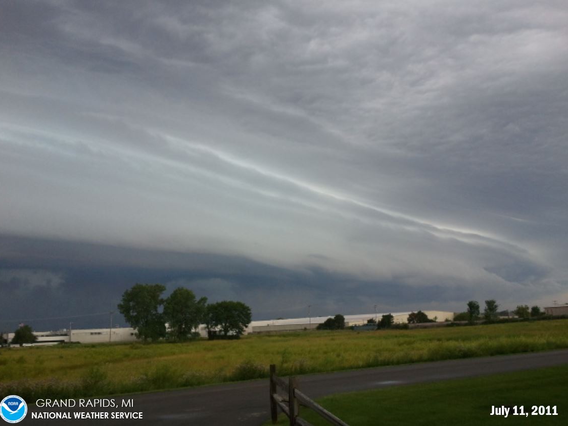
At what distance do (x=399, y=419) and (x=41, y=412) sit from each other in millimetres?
11520

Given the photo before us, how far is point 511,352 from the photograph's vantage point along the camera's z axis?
122ft

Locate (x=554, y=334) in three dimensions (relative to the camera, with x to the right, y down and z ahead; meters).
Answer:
(25.75, 11.55, 57.47)

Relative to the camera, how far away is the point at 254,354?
4887 centimetres

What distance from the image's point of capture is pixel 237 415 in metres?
16.1

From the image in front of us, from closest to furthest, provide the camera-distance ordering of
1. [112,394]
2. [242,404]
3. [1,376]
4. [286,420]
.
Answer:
[286,420]
[242,404]
[112,394]
[1,376]

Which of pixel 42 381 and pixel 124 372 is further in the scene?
pixel 124 372

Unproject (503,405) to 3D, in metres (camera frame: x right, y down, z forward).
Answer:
(5.02, 4.40, 13.80)

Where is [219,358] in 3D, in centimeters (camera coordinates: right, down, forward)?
(-495, 1118, 4630)

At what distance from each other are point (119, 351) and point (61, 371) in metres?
29.9

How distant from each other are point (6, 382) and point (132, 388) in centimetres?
591

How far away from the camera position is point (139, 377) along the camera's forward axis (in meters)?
26.7

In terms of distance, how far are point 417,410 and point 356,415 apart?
140cm

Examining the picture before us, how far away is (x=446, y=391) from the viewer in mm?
17073

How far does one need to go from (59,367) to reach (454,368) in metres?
34.1

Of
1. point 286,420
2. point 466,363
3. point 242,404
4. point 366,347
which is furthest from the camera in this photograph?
point 366,347

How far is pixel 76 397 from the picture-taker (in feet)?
74.7

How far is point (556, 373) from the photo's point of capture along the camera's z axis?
1987cm

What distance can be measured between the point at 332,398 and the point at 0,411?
9.55 m

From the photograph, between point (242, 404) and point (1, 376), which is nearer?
point (242, 404)

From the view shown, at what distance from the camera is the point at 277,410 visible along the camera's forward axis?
1468 cm

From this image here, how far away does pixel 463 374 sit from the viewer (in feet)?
75.3
